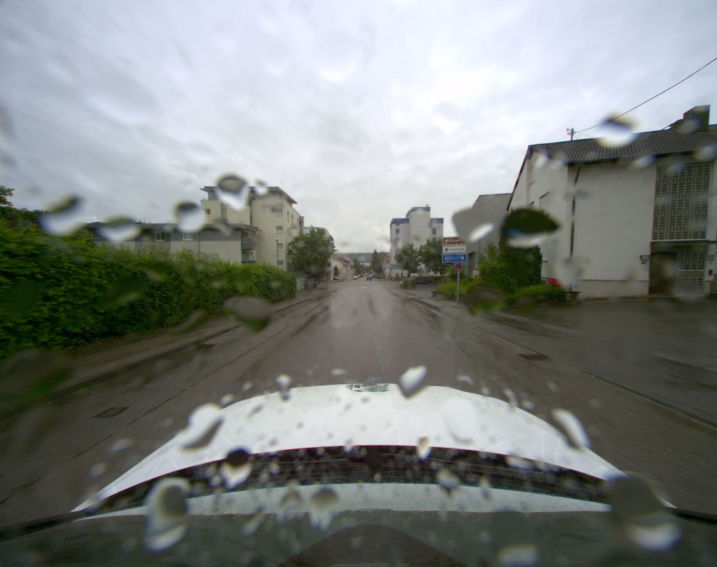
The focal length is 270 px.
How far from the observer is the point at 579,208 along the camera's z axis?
45.0ft

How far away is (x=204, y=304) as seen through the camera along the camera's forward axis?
33.7 ft

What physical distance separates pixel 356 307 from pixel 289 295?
888 cm

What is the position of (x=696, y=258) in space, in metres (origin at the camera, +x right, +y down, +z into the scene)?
(15.73, -1.08, 12.67)

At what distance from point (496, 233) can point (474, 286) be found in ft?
48.2

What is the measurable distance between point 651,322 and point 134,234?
4751 centimetres

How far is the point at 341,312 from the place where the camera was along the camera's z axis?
12811 mm

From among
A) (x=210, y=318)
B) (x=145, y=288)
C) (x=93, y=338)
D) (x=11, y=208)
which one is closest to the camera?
(x=93, y=338)

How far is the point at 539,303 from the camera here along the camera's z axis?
511 inches

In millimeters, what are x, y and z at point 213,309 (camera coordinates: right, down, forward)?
(-6334, 1166, 11336)

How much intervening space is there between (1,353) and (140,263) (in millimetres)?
3504

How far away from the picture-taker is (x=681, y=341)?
5.72 m

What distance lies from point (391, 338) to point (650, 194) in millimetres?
15329

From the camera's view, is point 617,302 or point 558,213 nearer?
point 617,302

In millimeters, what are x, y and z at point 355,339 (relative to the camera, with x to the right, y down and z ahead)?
(-202, 1495, 7108)

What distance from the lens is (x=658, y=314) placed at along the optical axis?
8.75 m

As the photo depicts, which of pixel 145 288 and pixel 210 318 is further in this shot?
pixel 210 318

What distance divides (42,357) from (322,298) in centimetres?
1839

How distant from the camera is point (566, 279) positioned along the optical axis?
14102 mm

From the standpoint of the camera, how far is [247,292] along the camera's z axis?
13.7 meters

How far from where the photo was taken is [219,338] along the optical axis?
7473 millimetres

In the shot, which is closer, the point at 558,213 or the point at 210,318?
the point at 210,318

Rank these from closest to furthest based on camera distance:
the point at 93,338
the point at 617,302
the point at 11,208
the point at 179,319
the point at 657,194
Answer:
the point at 93,338 < the point at 179,319 < the point at 617,302 < the point at 657,194 < the point at 11,208
